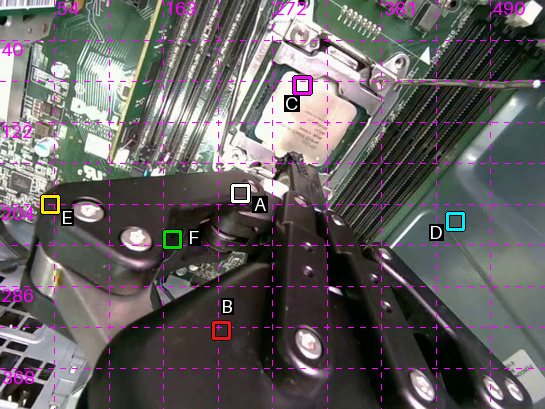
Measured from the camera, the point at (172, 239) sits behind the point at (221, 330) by 3.2 cm.
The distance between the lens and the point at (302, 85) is 16.7 cm.
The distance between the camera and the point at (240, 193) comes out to 11.0 cm.
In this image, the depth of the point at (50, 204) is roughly 7.1 cm.
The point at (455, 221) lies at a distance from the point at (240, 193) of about 13.2 cm.
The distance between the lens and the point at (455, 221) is 18.2 cm.
